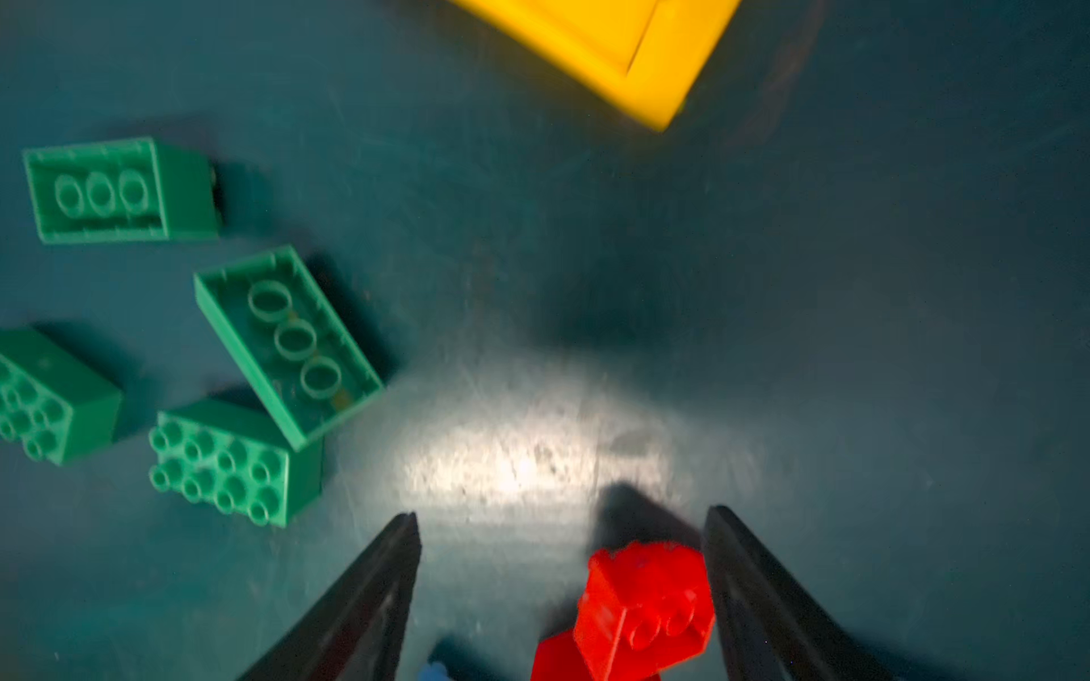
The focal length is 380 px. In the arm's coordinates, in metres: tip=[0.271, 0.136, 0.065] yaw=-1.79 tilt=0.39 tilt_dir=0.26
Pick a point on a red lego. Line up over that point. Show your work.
Red lego: at (645, 620)
Where the gripper would land: (567, 438)
Offset right in the image ≈ 0.029 m
Offset up in the image ≈ -0.047 m
Image right, in the arm's axes = (cos(yaw), sin(yaw)) = (cos(-1.79), sin(-1.79)) = (-0.217, -0.976)
Image up, in the arm's axes = (-sin(yaw), cos(yaw)) = (0.976, -0.217)
Move = offset right × image right + offset up × image up = 0.029 × (-0.217, -0.976) + (-0.047) × (0.976, -0.217) = (-0.052, -0.018) m
New position = tip + move = (0.271, 0.136) + (-0.052, -0.018) = (0.219, 0.118) m
Distance to move = √((-0.052)² + (-0.018)²) = 0.055 m
Lined up already (within 0.02 m)? 0.055 ≥ 0.02, so no
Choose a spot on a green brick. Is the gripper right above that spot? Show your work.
Green brick: at (312, 377)
Where the gripper would land: (567, 438)
Offset right in the image ≈ -0.091 m
Offset up in the image ≈ 0.026 m
Image right, in the arm's axes = (cos(yaw), sin(yaw)) = (cos(-1.79), sin(-1.79)) = (-0.217, -0.976)
Image up, in the arm's axes = (-sin(yaw), cos(yaw)) = (0.976, -0.217)
Move = offset right × image right + offset up × image up = -0.091 × (-0.217, -0.976) + 0.026 × (0.976, -0.217) = (0.045, 0.083) m
New position = tip + move = (0.271, 0.136) + (0.045, 0.083) = (0.316, 0.219) m
Distance to move = √(0.045² + 0.083²) = 0.094 m
Lined up (within 0.02 m)? 0.094 ≥ 0.02, so no
